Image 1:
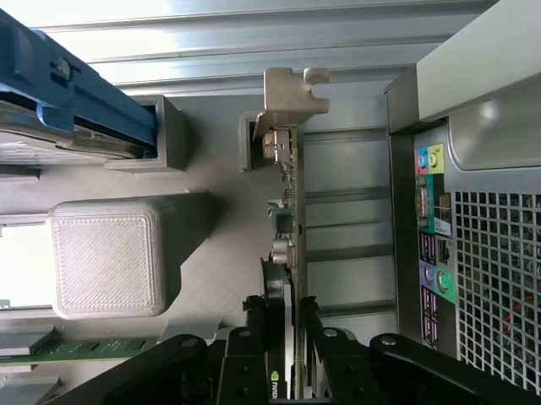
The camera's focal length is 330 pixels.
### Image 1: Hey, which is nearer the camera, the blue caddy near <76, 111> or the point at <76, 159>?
blue caddy near <76, 111>

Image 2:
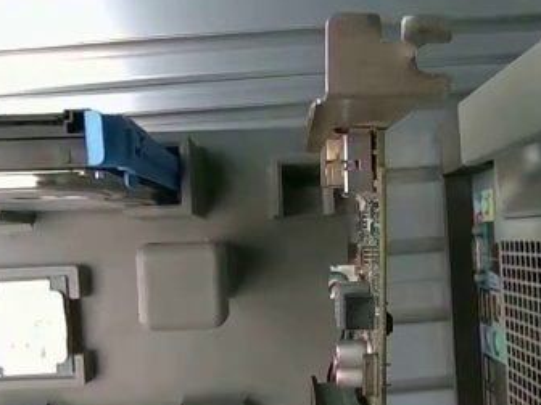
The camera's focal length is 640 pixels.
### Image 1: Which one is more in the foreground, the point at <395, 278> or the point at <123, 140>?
point at <123, 140>

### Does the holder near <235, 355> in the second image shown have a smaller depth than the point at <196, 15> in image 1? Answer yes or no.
No.

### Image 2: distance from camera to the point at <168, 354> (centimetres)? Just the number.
35.0

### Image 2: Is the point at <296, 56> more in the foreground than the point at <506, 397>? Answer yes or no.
No.

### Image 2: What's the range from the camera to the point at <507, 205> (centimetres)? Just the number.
28.6

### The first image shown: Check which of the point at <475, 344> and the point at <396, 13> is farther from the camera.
point at <396, 13>

